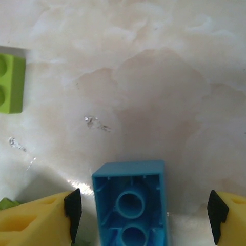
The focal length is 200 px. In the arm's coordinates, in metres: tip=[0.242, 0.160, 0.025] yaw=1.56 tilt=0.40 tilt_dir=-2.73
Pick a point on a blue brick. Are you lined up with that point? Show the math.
Blue brick: pixel (129, 205)
Going straight down, the gripper lands at: (144, 198)
Gap right in the image ≈ -0.008 m
Gap up in the image ≈ -0.006 m
Image right, in the arm's axes = (cos(yaw), sin(yaw)) = (cos(1.56), sin(1.56)) = (0.011, 1.000)
Image up, in the arm's axes = (-sin(yaw), cos(yaw)) = (-1.000, 0.011)
Move = gap right × image right + gap up × image up = -0.008 × (0.011, 1.000) + (-0.006) × (-1.000, 0.011) = (0.006, -0.008) m
New position = tip + move = (0.242, 0.160) + (0.006, -0.008) = (0.248, 0.152) m
Distance to move = √(0.006² + (-0.008)²) = 0.010 m
Lined up (within 0.02 m)? 0.010 < 0.02, so yes
